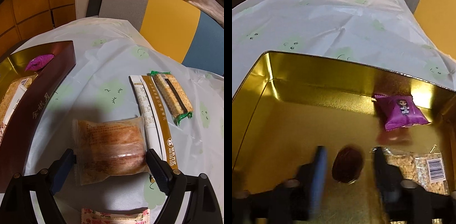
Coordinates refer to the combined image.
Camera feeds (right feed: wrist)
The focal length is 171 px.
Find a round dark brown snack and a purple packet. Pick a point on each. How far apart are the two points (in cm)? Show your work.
Round dark brown snack: pixel (347, 168), depth ~ 12.2 cm
Purple packet: pixel (401, 113), depth ~ 19.0 cm
Gap across the image ~ 7.2 cm
Depth gap = 19.0 - 12.2 = 6.8 cm
Total distance = sqrt(gap across the image**2 + depth gap**2) = sqrt(7.2**2 + 6.8**2) = 9.9 cm
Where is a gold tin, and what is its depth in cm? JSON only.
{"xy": [294, 73], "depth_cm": 21.1}
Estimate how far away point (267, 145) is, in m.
0.172
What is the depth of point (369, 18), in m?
0.381
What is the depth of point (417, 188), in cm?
7.1
